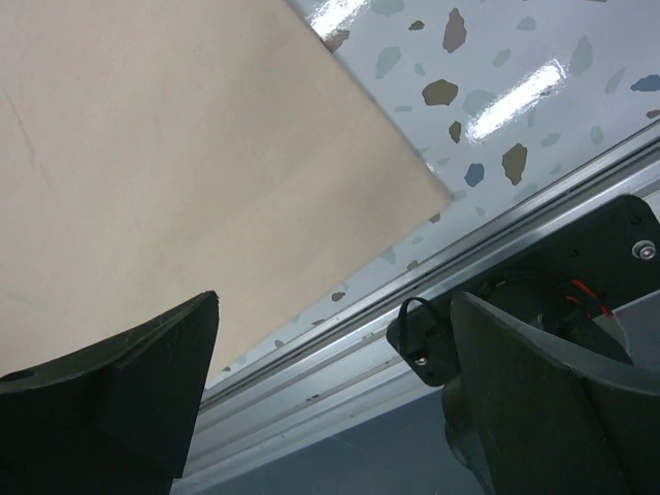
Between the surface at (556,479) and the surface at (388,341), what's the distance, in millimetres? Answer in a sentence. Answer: The 3D distance between the surface at (556,479) and the surface at (388,341) comes to 257mm.
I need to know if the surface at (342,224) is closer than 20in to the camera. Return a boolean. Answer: true
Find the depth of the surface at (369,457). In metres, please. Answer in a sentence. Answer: From the lens, the surface at (369,457) is about 0.406m away.
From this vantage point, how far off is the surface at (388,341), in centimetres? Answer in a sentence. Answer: The distance between the lens and the surface at (388,341) is 33.5cm.
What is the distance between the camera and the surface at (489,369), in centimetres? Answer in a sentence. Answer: The depth of the surface at (489,369) is 11.3cm.
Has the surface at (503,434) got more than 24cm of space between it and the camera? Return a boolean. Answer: false
